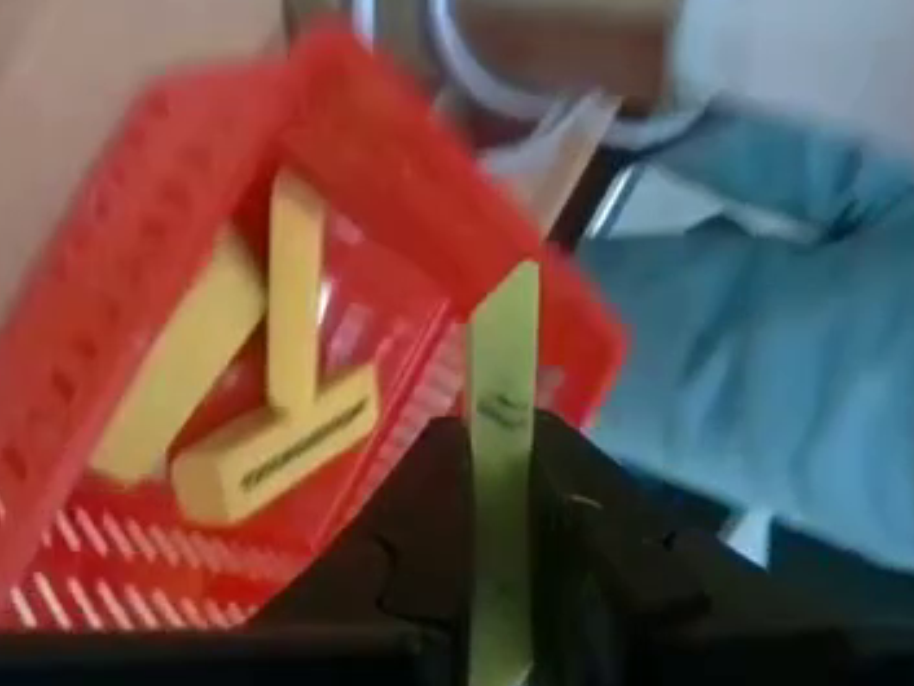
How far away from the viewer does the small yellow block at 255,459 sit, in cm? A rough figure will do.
20
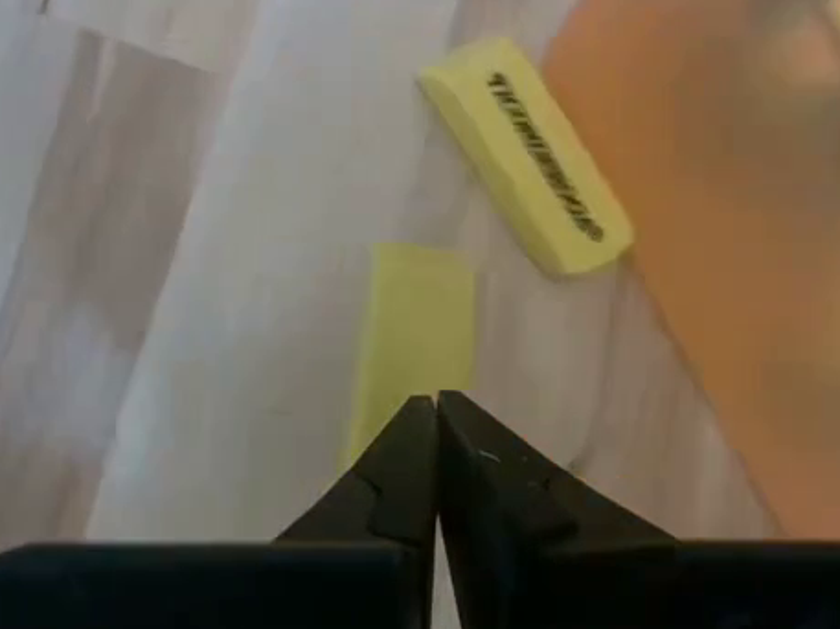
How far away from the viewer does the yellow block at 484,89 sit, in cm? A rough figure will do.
13
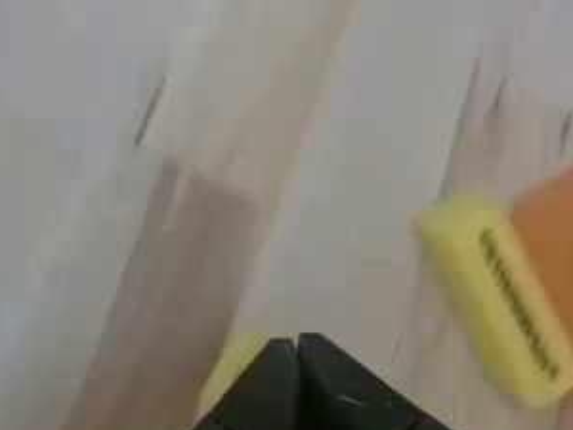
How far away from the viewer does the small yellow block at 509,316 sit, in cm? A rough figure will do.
16
